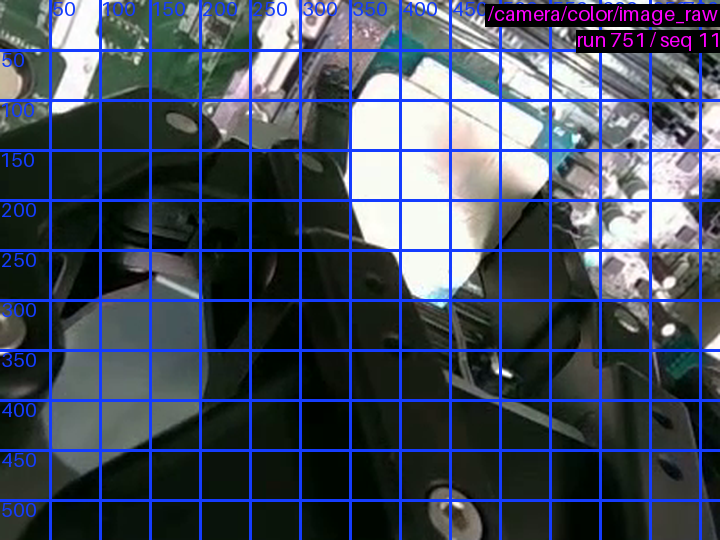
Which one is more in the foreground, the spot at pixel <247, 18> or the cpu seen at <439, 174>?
the cpu seen at <439, 174>
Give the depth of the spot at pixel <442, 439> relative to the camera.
70 mm
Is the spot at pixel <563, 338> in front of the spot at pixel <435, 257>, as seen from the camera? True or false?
true
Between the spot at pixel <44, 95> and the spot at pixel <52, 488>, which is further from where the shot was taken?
the spot at pixel <44, 95>
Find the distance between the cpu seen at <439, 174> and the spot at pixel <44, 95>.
150 mm
